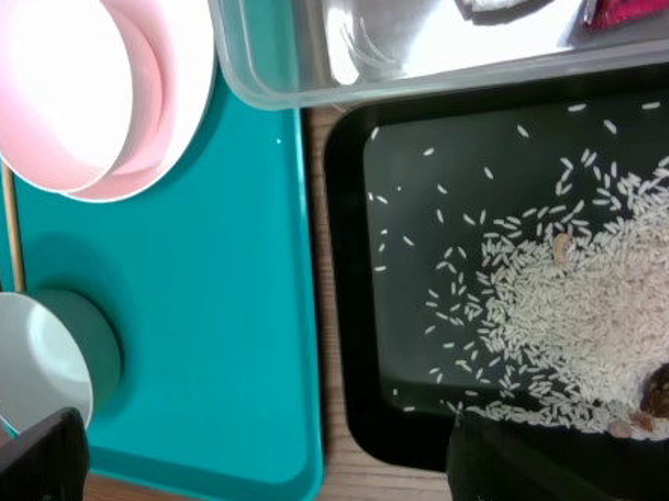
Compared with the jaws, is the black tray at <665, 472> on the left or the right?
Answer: right
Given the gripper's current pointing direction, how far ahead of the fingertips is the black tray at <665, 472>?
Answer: 0.095 meters
